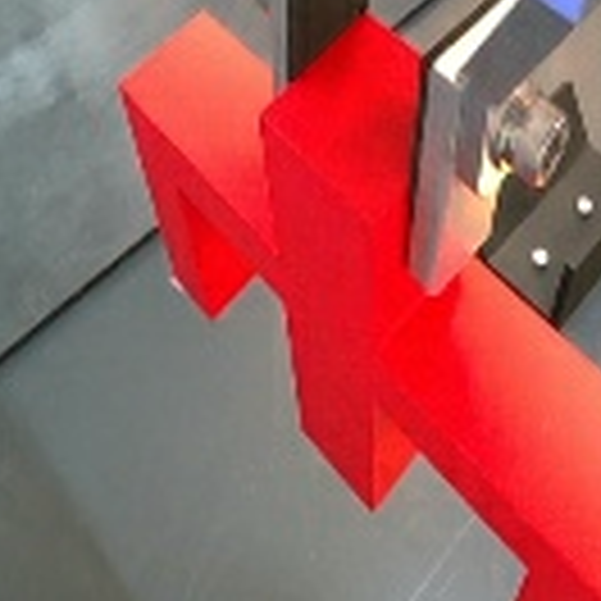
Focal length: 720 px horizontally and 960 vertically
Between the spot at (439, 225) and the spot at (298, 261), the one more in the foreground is the spot at (439, 225).
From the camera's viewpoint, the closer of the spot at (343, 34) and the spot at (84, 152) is the spot at (343, 34).
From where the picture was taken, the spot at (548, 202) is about forty-nine centimetres away.
